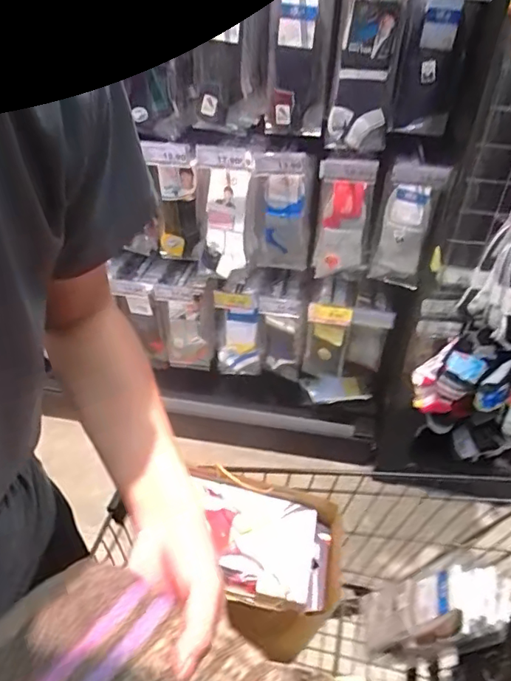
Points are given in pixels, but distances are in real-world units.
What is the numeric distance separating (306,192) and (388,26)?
0.343m

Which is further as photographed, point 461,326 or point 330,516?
point 461,326

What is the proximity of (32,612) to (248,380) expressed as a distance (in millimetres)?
1326

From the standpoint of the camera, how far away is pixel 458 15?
0.921 meters

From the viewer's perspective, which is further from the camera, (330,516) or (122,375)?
(330,516)

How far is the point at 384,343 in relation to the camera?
1.476m

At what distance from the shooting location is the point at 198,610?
0.382 meters

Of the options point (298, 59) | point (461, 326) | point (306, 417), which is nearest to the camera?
point (298, 59)

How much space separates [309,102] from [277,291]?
0.471 meters

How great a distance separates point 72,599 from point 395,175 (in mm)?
878

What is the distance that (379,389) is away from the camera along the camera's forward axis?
5.065 feet

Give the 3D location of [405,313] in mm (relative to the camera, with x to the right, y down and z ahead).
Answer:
(364, -66, 1279)

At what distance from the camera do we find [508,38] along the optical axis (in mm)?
791

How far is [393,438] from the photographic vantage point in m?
1.486

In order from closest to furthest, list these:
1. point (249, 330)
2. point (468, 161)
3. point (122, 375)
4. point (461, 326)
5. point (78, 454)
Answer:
1. point (122, 375)
2. point (78, 454)
3. point (468, 161)
4. point (461, 326)
5. point (249, 330)

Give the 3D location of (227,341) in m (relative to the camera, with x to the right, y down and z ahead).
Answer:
(-0.076, 0.004, 1.448)

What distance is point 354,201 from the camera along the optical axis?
1.085 meters

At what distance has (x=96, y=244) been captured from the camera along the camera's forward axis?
389 millimetres

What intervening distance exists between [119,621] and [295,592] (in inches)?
13.41

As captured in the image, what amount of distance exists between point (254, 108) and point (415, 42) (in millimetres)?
323

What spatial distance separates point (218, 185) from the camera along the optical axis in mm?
1126

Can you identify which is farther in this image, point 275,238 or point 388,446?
point 388,446

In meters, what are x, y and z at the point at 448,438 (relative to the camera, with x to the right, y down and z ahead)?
(0.519, 0.264, 1.411)
